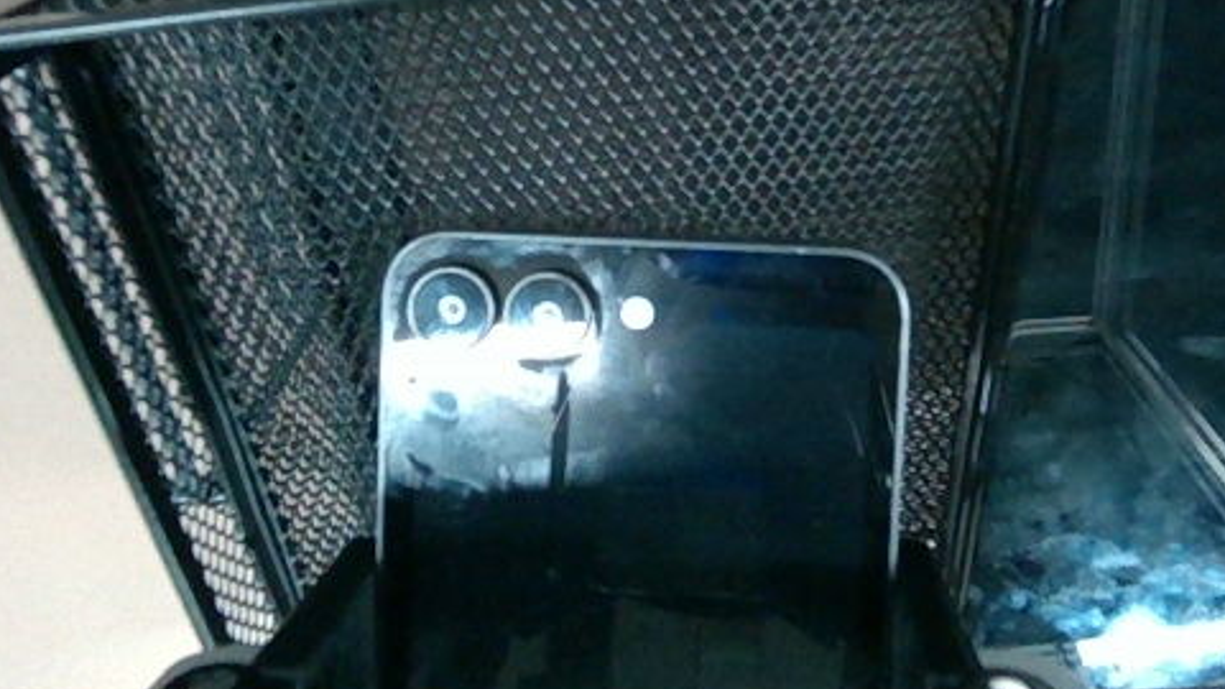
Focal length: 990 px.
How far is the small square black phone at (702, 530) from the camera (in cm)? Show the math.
Real size ≈ 7.4 cm
Edge pixels: (378, 523), (896, 535)
Size in the image = √((896 - 378)² + (535 - 523)²) = 518 px
Distance = focal length · real size / size in the image = 990 · 7.4 / 518 = 14.1 cm
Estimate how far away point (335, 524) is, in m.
0.206
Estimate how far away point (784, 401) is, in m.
0.140
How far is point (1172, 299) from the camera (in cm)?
16.5
